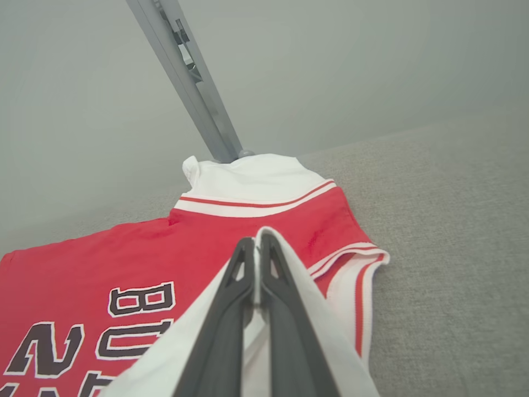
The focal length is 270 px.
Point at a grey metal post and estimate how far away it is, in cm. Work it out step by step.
Location: (188, 77)
Opposite edges: (172, 84), (205, 65)
Size in the image = √((205 − 172)² + (84 − 65)²) = 38 px
Actual size ≈ 7.5 cm
Depth = focal length × actual size ÷ size in the image = 270 × 7.5 ÷ 38 = 53.3 cm
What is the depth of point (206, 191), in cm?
26.8
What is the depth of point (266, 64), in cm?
49.2
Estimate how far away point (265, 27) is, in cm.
45.0
